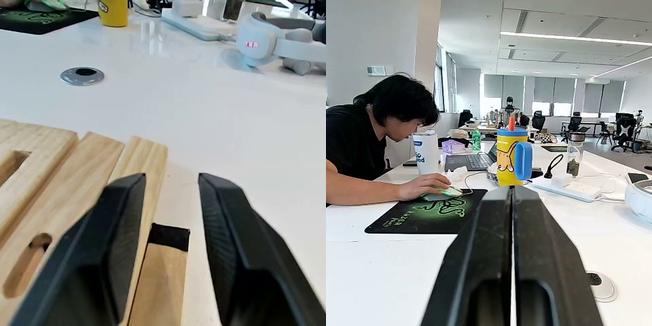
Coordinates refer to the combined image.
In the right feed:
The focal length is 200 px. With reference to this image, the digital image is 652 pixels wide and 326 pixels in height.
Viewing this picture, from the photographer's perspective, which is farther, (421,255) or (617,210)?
(617,210)

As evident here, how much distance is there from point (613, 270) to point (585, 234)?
111mm

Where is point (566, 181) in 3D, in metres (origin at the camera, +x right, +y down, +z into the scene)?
(0.259, 0.062, 0.659)

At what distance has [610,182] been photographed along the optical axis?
0.760 metres

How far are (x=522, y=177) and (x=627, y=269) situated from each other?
11.51 inches

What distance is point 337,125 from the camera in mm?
748

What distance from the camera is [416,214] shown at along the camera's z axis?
1.731ft

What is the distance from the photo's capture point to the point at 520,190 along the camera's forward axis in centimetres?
8.7

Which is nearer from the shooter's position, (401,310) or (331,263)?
(401,310)

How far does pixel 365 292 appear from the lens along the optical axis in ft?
0.971

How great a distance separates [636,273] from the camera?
30.5 cm

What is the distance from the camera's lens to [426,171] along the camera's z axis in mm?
827

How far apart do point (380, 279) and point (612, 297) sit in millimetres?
344

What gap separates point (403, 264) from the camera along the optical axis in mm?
352

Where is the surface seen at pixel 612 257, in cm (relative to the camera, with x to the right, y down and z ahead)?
(22.5, 17.3, 34.5)

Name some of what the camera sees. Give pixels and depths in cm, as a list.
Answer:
- yellow bottle [504,163]: 55.7 cm
- white cup [425,153]: 80.8 cm
- black mouse mat [423,213]: 53.6 cm

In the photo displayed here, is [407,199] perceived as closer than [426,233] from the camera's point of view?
No
